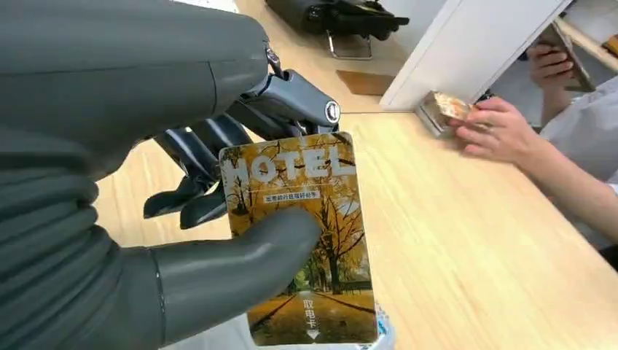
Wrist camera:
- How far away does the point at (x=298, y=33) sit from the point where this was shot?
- 45.1 centimetres.
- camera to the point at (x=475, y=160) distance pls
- 44.3 centimetres.
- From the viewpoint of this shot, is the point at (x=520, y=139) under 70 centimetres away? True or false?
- True.
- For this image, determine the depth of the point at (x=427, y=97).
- 43.1 centimetres.
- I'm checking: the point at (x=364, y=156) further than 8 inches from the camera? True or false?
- True.
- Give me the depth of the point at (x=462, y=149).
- 44.6 centimetres.
